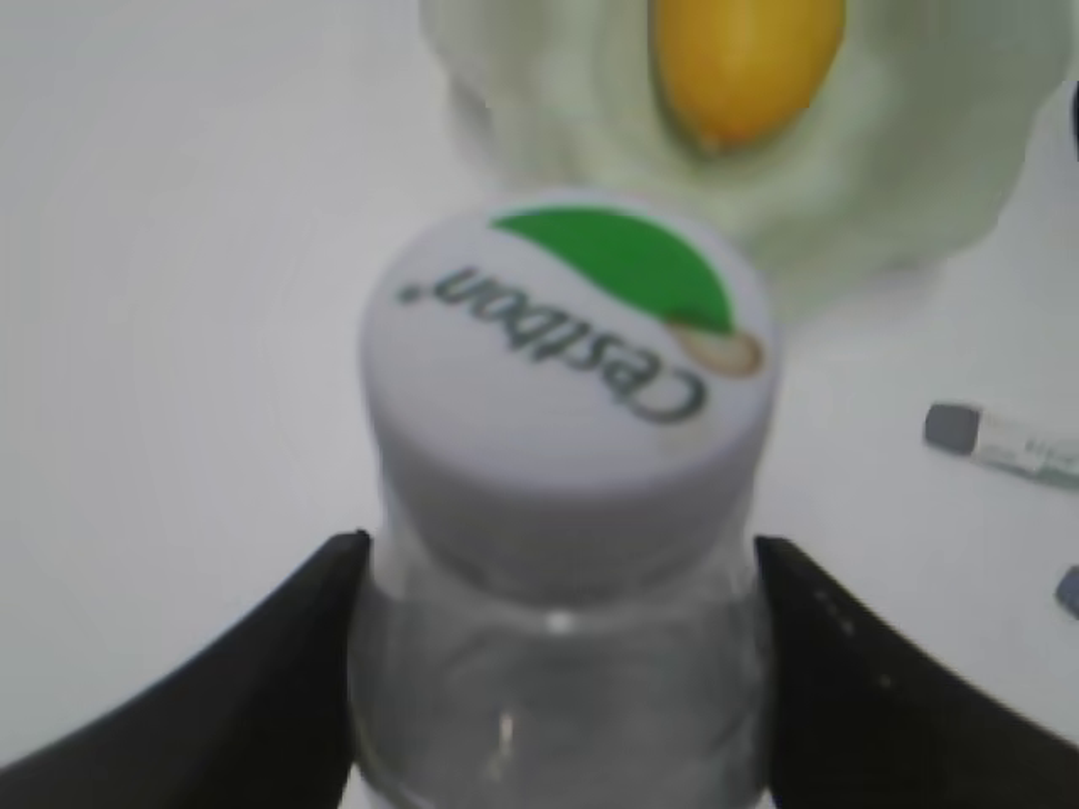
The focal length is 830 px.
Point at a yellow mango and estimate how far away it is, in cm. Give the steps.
Position in the image: (739, 63)
Opposite edges: (656, 75), (826, 75)
Span in pixels = 826 − 656 = 170 px
True span ≈ 5.7 cm
Distance from the camera = focal length × true span ÷ span in pixels = 830 × 5.7 ÷ 170 = 27.8 cm
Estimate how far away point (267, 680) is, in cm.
8.1
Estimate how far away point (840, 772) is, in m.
0.08
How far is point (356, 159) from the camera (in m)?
0.30
